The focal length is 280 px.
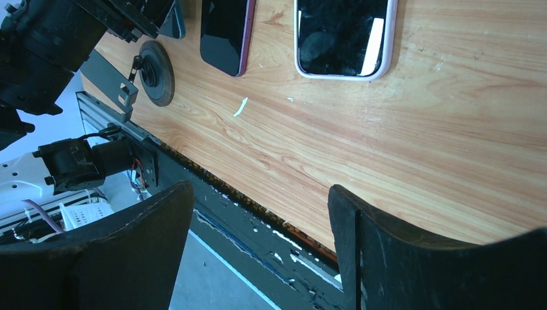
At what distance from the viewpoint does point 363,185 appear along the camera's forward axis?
0.766 feet

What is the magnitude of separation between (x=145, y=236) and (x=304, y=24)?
188 mm

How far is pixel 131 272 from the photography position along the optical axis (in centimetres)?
8.4

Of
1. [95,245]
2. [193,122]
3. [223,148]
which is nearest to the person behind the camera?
[95,245]

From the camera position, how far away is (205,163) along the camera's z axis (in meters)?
0.391

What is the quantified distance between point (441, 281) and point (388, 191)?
17.8 cm

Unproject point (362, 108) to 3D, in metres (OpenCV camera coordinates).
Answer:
(0.071, -0.035, 0.215)

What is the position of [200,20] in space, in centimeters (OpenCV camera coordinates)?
(-7.9, -14.9, 31.0)

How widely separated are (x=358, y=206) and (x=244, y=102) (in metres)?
0.220

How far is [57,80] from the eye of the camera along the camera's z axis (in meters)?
0.252

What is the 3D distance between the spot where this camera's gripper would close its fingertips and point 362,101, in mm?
115

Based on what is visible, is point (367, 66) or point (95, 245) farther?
point (367, 66)

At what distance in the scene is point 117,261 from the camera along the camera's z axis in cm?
7.7

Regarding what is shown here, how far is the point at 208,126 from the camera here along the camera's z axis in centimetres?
36.1

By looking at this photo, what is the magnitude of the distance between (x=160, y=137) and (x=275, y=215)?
0.809ft

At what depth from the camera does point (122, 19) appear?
0.251 meters

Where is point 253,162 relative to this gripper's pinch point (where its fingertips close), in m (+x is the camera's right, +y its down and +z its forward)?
(-0.014, -0.008, 0.171)

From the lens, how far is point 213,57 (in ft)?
0.993

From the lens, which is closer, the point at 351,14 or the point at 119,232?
the point at 119,232

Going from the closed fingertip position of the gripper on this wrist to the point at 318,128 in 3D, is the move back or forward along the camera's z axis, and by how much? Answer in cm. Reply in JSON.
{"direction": "forward", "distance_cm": 9.8}

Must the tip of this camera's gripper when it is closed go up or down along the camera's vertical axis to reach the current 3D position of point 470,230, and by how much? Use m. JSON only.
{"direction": "down", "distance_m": 0.035}

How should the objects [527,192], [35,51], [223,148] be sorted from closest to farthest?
1. [527,192]
2. [35,51]
3. [223,148]

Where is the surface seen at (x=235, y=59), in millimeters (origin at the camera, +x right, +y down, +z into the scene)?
(-36, -96, 280)

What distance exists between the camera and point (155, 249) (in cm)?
10.1

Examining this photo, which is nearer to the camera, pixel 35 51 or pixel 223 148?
pixel 35 51

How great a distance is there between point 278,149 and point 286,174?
0.028m

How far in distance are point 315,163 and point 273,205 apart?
0.087 meters
